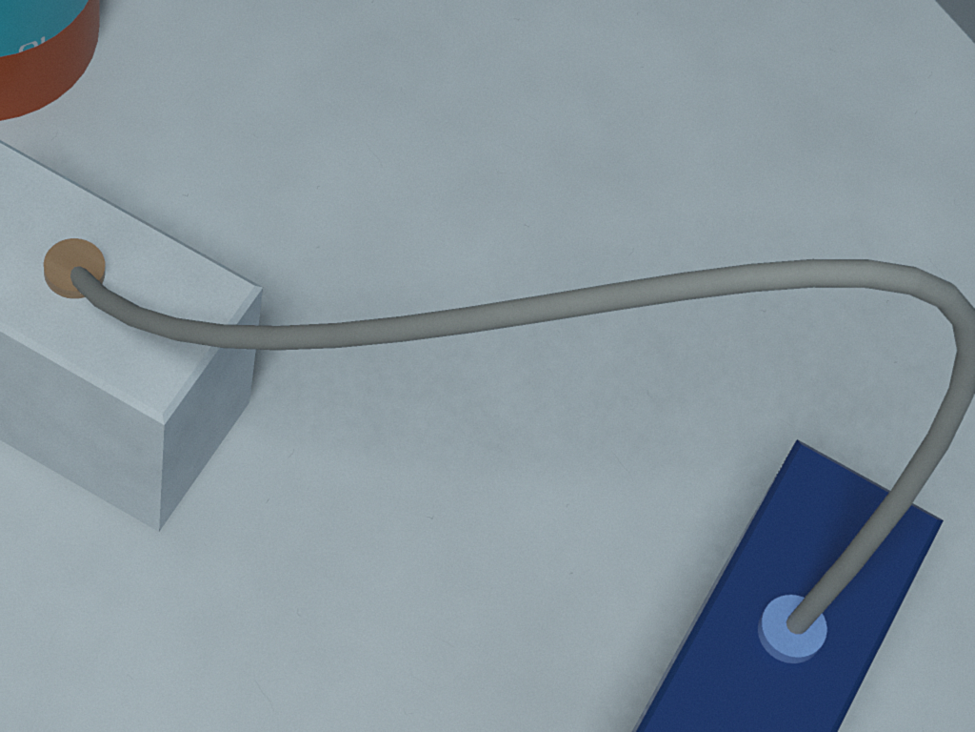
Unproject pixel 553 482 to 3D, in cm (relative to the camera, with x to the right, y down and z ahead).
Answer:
(2.3, 4.1, 83.2)

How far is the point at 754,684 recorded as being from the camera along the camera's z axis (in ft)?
2.251

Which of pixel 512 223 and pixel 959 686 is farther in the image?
pixel 512 223

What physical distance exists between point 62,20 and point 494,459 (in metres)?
0.216

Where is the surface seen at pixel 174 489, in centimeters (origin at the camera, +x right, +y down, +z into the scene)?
(-10.3, 4.1, 78.9)

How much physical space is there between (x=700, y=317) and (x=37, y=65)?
0.254 metres

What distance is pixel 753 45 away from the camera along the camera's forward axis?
36.73 inches

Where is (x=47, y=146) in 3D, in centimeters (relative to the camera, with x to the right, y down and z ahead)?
(-16.0, -8.0, 86.7)

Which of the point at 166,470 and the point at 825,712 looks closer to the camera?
the point at 825,712

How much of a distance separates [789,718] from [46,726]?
24.3 cm

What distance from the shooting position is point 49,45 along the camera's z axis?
84.4cm

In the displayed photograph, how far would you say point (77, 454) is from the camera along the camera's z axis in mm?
783

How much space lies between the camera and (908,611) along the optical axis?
0.828 m

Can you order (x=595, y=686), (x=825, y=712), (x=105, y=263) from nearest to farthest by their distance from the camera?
(x=825, y=712), (x=105, y=263), (x=595, y=686)

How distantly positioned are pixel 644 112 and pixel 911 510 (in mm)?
246

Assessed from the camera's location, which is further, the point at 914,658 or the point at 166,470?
the point at 914,658

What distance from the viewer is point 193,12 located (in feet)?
2.963

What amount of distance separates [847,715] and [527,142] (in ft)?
0.804

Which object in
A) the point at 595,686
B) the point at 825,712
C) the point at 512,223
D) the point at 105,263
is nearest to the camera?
the point at 825,712

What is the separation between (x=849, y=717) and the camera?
2.647 feet

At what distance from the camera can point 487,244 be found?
87.4 centimetres

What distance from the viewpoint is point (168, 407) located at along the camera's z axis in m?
0.731

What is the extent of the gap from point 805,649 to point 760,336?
0.674 feet
